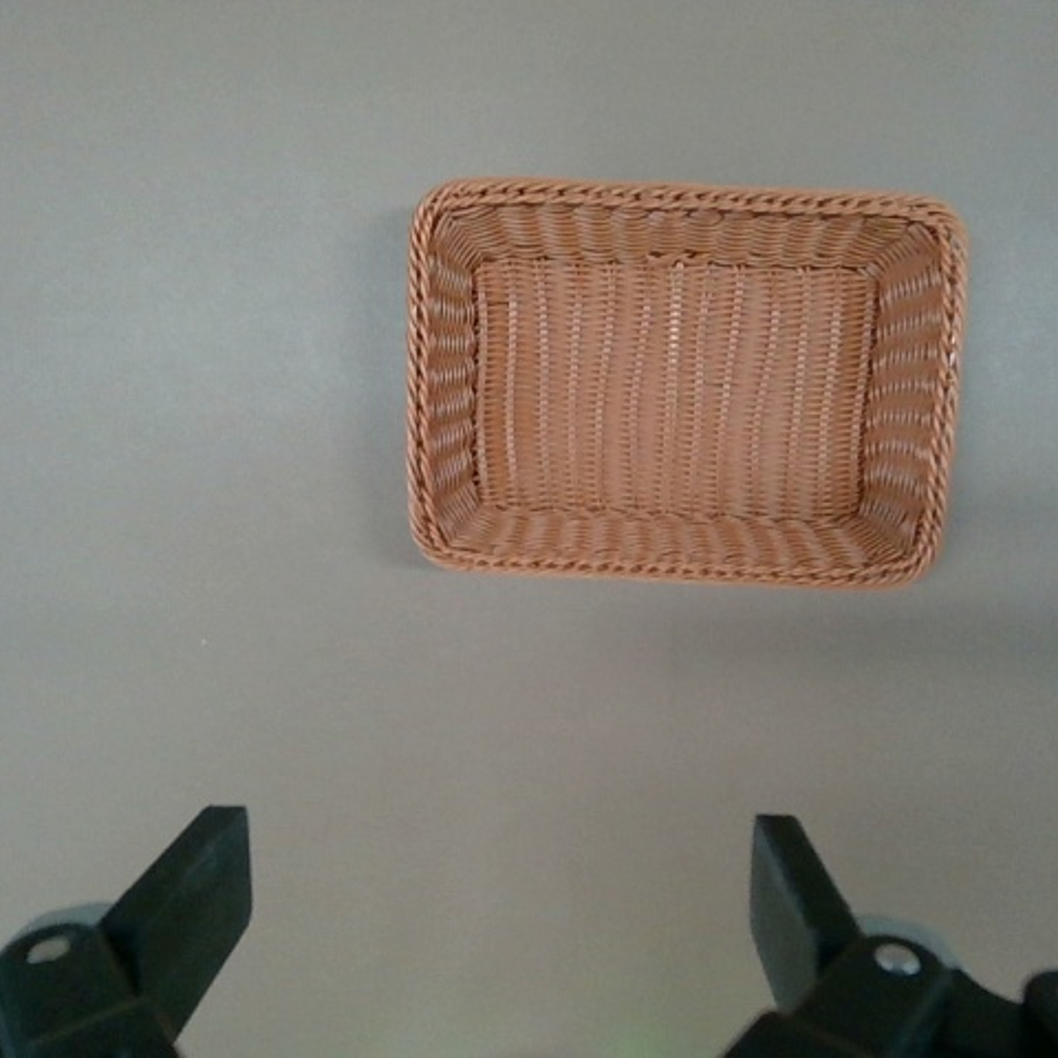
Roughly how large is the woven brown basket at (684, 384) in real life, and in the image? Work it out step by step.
Physical size: about 34.0 cm
Edge pixels: (412, 371), (956, 394)
Size in pixels = sqrt((956 - 412)^2 + (394 - 371)^2) = 544 px
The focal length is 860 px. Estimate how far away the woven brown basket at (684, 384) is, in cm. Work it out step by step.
Distance from the camera = focal length * physical size / size in pixels = 860 * 34.0 / 544 = 53.8 cm
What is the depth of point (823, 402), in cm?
59.4
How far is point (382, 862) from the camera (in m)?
0.66
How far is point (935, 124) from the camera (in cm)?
56.8
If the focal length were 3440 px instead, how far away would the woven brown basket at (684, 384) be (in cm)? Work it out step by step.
Distance from the camera = focal length * physical size / size in pixels = 3440 * 34.0 / 544 = 215.0 cm
